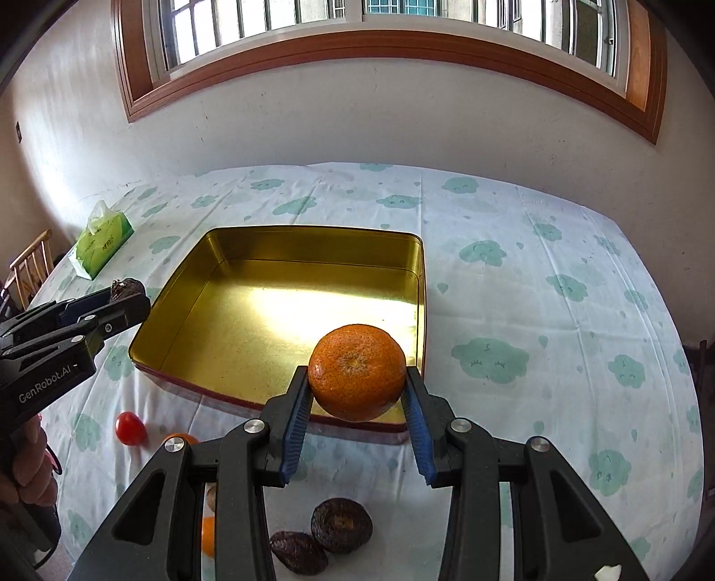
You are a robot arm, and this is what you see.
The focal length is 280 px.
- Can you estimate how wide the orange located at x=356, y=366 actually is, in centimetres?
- roughly 3.8 cm
